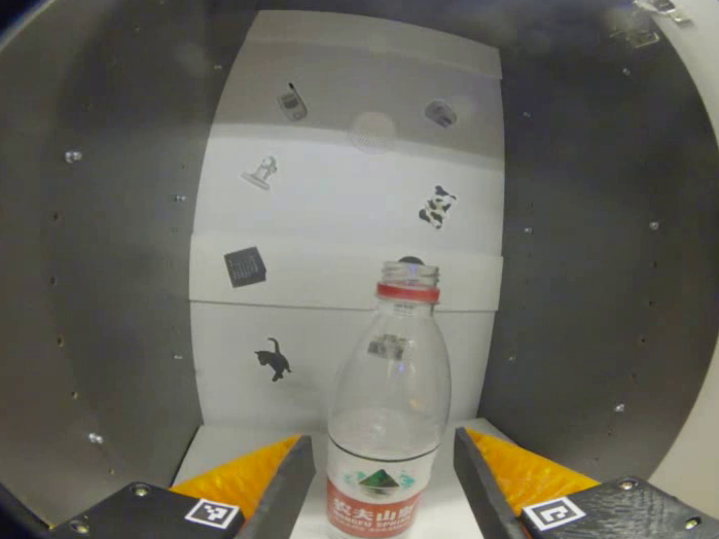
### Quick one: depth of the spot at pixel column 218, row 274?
13.3 inches

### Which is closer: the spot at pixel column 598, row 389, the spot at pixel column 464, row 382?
the spot at pixel column 598, row 389

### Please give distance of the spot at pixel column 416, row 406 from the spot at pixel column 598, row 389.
7.6 inches

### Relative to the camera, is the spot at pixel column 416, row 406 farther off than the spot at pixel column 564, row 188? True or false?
false

